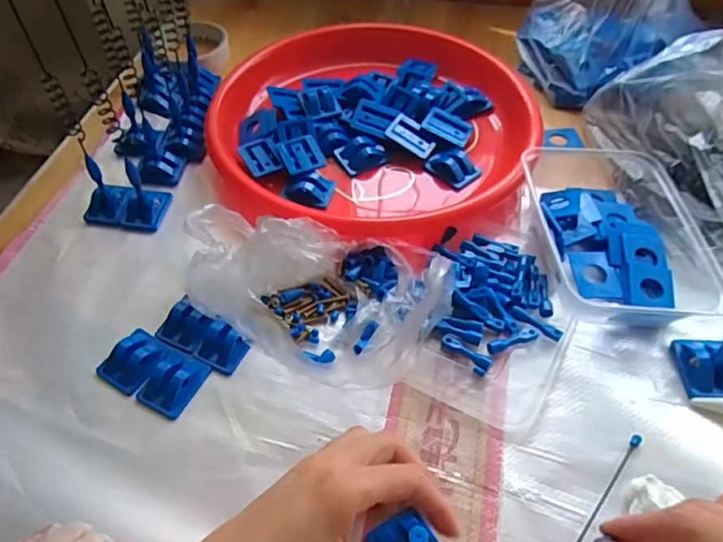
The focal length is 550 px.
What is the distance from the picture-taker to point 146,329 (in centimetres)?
39.4

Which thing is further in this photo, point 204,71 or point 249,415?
point 204,71

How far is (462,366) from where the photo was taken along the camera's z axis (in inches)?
15.15

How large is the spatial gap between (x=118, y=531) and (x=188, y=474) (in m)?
0.052

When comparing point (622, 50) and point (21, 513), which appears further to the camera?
point (622, 50)

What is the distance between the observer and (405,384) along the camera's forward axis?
14.77 inches

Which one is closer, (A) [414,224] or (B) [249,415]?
(B) [249,415]

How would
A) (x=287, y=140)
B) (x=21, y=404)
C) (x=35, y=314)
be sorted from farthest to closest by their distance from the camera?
(x=287, y=140)
(x=35, y=314)
(x=21, y=404)

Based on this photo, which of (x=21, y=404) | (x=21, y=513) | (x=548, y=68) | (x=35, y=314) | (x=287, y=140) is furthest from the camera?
(x=548, y=68)

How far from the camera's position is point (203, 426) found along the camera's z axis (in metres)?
0.350

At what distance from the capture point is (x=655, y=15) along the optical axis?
1.782 ft

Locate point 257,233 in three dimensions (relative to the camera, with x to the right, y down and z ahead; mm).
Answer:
(-76, -27, 393)

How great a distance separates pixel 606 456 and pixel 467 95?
358mm

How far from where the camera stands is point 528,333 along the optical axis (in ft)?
1.289

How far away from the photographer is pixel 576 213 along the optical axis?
1.529 feet

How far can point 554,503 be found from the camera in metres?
0.329

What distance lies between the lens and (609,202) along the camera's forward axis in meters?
0.485

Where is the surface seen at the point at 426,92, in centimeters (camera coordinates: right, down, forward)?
(6.2, -17.6, 55.6)

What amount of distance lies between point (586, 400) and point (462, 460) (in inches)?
3.68

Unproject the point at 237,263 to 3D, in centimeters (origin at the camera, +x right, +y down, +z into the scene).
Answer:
(-9.3, -0.5, 39.7)

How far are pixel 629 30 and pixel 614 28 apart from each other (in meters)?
0.019

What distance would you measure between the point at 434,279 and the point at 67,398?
26.2 cm

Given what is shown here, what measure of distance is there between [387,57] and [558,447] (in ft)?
1.440
